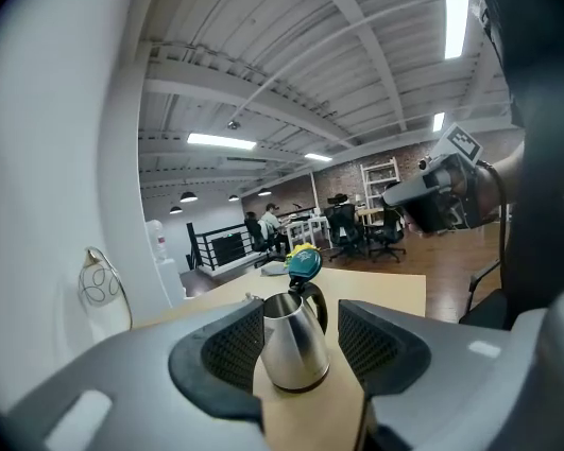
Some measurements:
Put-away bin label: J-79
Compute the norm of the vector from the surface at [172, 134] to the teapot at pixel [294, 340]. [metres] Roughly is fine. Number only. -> 3.7
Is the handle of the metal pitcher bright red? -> No, the handle of the metal pitcher is black.
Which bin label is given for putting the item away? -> Bin J-79
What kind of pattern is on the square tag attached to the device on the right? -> It has a blocky black and white pattern, like a printed marker code.
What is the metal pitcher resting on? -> The metal pitcher is on a light wood-coloured tabletop.
